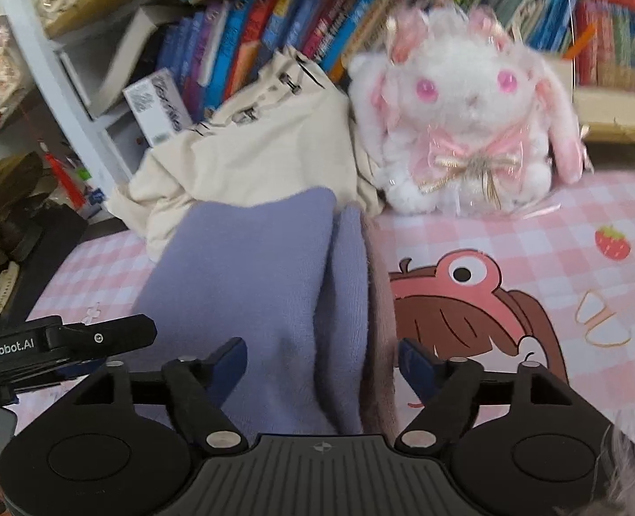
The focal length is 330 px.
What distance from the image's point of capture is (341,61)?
320 mm

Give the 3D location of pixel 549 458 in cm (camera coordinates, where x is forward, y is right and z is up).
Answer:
(4.2, 4.3, -3.7)

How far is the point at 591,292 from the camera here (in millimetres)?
177

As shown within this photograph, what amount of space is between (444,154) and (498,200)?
62mm

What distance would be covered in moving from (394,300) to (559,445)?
7.33 inches

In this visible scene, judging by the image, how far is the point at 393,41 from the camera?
207mm

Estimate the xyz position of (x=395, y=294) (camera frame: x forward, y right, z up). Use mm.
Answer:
(234, 56, -26)

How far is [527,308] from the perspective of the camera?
190mm

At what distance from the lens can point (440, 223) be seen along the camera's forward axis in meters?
0.270

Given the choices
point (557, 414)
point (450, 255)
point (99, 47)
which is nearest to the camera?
point (557, 414)

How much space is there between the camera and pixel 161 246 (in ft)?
1.123

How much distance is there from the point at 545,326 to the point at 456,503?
188 millimetres

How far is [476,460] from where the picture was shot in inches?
1.82

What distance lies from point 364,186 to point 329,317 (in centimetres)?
15.4

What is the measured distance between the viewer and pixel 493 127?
20.5 cm

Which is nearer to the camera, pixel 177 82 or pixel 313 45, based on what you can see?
pixel 313 45

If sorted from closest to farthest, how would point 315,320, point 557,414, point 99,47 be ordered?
point 557,414 < point 315,320 < point 99,47

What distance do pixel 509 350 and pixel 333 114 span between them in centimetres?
24.0

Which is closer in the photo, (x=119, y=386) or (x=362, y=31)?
(x=119, y=386)

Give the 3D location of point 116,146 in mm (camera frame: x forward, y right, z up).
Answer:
(395, -290, 162)

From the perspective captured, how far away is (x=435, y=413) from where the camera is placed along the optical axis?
2.55 inches

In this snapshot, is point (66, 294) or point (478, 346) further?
point (66, 294)
